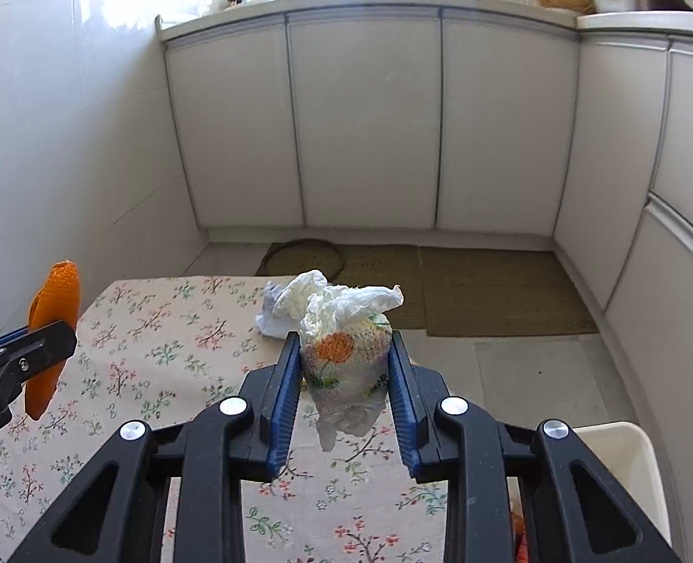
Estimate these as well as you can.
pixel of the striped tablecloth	No striped tablecloth in view
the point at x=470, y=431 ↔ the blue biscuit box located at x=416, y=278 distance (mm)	No blue biscuit box in this image
